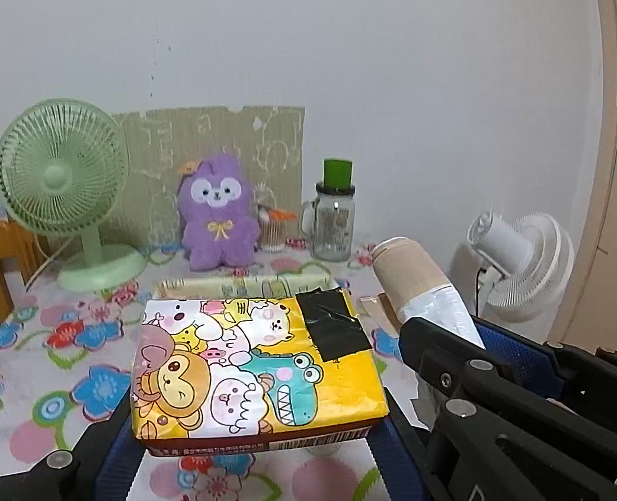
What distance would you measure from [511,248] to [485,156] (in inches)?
10.26

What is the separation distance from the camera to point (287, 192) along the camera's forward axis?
0.762 m

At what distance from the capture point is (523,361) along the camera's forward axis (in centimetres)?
10.5

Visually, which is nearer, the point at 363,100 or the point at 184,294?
the point at 184,294

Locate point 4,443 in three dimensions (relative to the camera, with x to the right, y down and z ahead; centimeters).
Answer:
(-30.1, 18.8, 23.1)

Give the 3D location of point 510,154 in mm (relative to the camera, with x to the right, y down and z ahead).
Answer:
(570, -280, 886)

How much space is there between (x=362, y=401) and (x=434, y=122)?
83.1 centimetres

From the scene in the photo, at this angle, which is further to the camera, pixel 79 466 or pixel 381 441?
pixel 381 441

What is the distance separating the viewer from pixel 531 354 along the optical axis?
0.102m

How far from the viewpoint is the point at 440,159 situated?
32.81 inches

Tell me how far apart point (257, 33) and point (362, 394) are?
2.330 ft

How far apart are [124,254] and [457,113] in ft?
2.658

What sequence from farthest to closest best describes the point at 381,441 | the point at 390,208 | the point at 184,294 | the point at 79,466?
the point at 390,208 → the point at 184,294 → the point at 381,441 → the point at 79,466

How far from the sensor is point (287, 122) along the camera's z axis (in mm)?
709

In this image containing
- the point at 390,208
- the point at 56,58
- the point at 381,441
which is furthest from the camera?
the point at 390,208

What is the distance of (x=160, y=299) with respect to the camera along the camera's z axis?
11.5 centimetres

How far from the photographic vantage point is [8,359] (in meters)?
0.343

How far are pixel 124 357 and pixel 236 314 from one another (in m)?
0.354

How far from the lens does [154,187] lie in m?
0.678

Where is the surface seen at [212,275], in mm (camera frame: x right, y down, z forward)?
(-164, 42, 611)

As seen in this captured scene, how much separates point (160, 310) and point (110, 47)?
26.74 inches

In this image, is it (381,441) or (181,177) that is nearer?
(381,441)

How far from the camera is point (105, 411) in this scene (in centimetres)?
30.4
